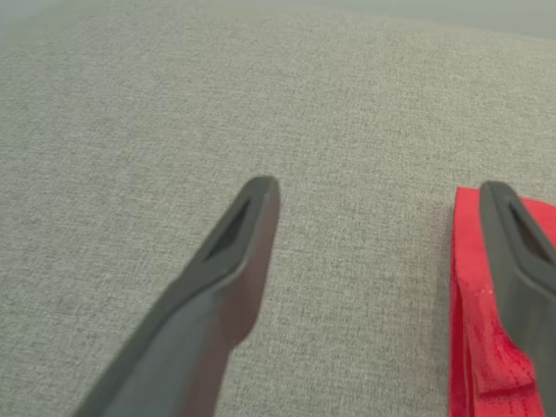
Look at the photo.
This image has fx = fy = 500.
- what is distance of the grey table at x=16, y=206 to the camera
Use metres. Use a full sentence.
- The range from the camera to the grey table at x=16, y=206 is 0.253 m.
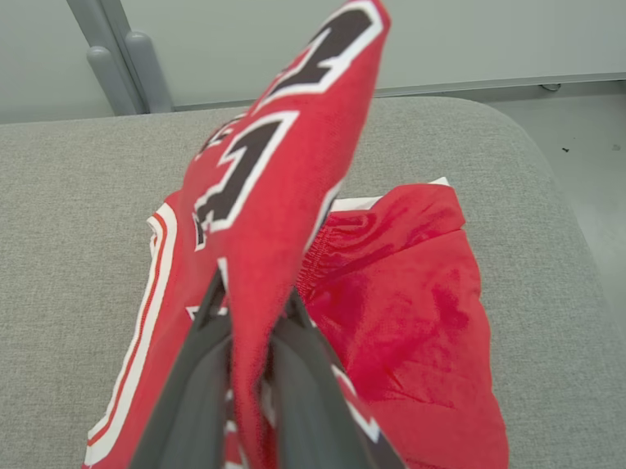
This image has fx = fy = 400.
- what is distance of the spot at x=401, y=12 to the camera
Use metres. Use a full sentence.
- The range from the camera to the spot at x=401, y=12 is 0.609 m.
